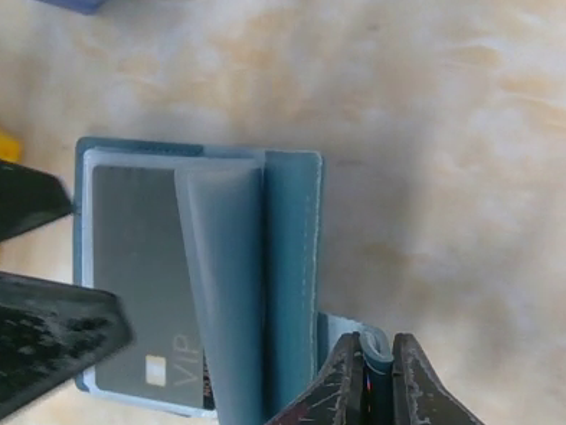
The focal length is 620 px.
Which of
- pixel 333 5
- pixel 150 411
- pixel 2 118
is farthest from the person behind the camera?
pixel 2 118

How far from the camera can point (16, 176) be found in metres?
0.196

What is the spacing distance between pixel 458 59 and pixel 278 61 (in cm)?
6.4

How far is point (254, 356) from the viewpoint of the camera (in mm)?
171

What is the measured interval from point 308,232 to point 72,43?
150 millimetres

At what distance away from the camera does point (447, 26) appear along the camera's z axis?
0.640ft

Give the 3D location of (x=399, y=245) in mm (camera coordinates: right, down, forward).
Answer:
(39, 11, 205)

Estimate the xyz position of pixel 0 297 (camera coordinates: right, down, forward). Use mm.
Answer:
(-49, 15, 120)

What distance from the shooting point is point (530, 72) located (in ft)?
0.599

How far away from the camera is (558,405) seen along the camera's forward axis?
18.1cm

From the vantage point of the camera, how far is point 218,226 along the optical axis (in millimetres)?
161

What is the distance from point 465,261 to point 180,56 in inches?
5.10

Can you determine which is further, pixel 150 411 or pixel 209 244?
pixel 150 411

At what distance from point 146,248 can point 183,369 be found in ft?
0.150

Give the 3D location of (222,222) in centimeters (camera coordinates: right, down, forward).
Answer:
(-1.4, 0.3, 16.3)

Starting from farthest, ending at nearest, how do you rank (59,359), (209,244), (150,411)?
1. (150,411)
2. (209,244)
3. (59,359)

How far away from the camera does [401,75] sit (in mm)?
203

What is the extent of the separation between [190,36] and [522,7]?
11.9cm

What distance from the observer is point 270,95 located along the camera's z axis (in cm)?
22.7

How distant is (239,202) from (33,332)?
2.44 inches

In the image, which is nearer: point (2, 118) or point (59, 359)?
point (59, 359)

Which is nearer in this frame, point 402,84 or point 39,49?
point 402,84

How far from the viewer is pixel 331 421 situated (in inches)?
3.52
